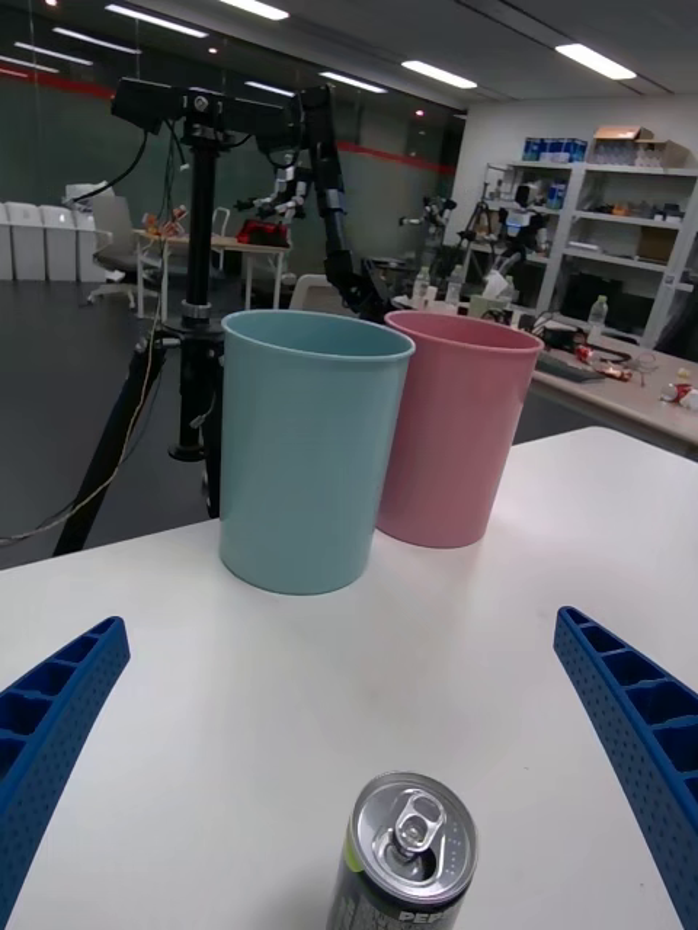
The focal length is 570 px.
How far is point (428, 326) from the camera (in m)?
0.66
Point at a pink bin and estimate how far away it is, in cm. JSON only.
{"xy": [461, 404], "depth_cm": 54.4}
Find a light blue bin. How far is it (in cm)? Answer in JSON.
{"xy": [309, 427], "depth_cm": 43.9}
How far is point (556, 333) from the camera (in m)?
2.27
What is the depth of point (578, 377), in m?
1.81
